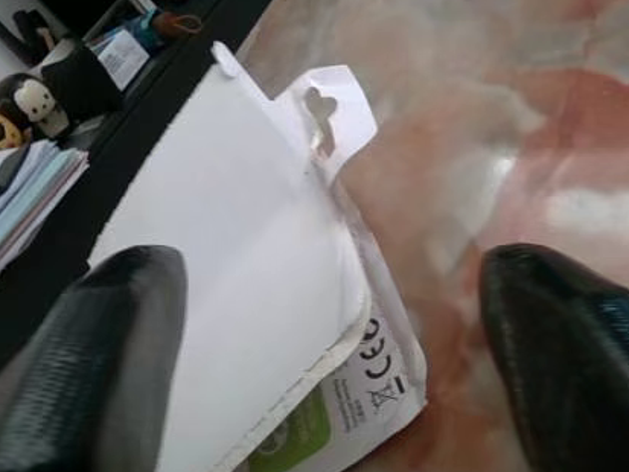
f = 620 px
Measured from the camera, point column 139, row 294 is 3.2in away.
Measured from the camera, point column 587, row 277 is 3.5in away.
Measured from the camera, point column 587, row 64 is 5.6in away.
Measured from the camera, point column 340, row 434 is 4.7in away.
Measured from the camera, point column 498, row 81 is 6.3in away.
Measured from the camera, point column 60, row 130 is 41.4in away.
